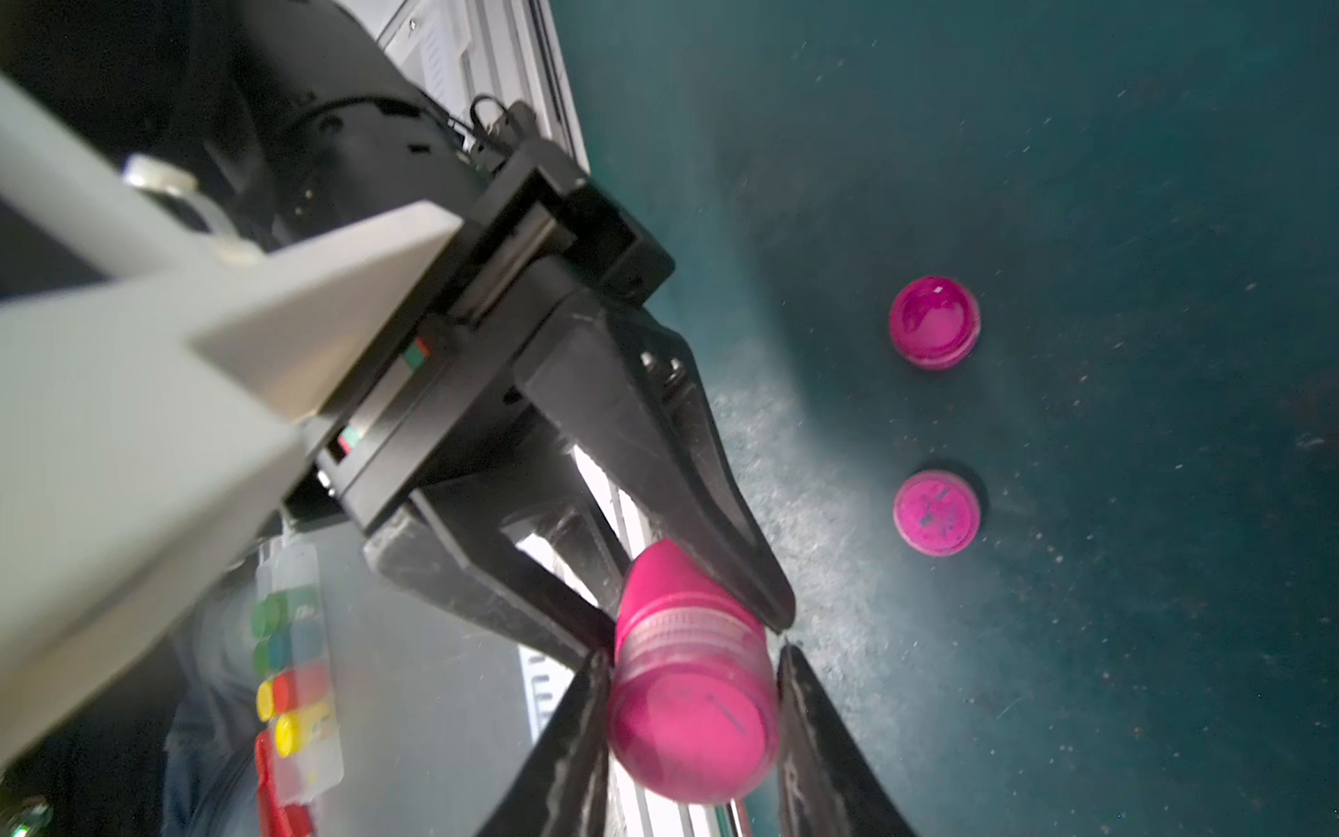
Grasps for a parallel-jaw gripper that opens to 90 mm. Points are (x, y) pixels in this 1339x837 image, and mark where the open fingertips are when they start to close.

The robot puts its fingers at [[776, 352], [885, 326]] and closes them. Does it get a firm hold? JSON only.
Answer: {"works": false, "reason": "finger_hits_object"}

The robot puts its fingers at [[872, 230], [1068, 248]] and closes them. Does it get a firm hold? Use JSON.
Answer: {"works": false, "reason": "misses"}

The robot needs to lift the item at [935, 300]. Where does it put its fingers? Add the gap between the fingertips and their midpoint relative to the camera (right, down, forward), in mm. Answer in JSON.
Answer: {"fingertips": [[874, 348], [1010, 312]], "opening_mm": 53, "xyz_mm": [112, -32, 206]}

